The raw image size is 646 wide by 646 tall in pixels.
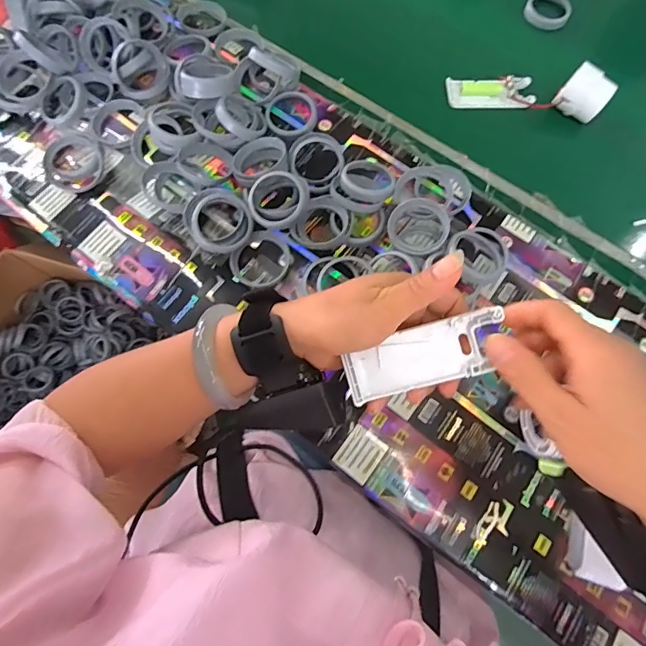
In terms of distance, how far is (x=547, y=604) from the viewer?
1.228 ft

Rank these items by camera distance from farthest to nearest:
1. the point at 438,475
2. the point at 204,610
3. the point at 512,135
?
1. the point at 512,135
2. the point at 438,475
3. the point at 204,610

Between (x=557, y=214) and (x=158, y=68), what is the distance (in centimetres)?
49.3

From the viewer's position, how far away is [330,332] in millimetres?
271

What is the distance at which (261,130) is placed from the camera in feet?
1.609

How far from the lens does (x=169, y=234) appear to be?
18.82 inches

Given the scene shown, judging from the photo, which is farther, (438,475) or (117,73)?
(117,73)

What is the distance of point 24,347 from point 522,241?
3.479 feet

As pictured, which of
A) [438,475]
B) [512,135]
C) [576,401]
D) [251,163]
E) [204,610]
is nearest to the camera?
[204,610]

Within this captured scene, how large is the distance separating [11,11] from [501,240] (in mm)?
604

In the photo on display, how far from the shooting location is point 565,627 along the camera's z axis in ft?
1.217

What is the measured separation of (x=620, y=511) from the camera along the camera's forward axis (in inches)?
9.90

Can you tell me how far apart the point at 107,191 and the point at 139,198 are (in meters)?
0.037

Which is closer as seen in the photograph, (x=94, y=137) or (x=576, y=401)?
(x=576, y=401)

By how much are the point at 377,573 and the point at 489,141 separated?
168.3 centimetres

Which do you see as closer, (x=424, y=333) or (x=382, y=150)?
(x=424, y=333)

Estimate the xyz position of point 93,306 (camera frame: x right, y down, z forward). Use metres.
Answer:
(-0.548, -0.044, 1.100)

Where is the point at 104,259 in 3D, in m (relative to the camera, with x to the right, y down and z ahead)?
(-0.223, -0.067, 0.466)

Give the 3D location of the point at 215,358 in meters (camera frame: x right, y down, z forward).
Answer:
(-0.071, 0.022, 0.305)

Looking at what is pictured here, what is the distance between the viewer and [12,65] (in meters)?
0.505

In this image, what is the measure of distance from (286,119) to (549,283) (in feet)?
1.123

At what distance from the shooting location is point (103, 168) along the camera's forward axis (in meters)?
0.492

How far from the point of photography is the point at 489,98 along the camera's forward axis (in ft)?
1.744
